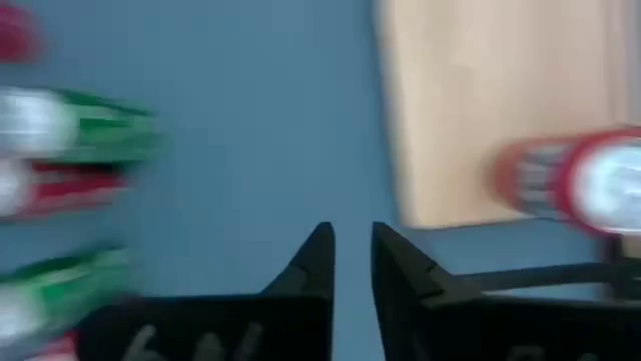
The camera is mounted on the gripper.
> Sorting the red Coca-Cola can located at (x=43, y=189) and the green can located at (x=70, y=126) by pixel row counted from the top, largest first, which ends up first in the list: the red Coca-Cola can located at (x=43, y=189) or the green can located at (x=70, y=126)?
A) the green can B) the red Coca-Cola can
B
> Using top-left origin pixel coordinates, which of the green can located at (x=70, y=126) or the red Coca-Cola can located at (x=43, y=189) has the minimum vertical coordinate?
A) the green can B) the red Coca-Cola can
A
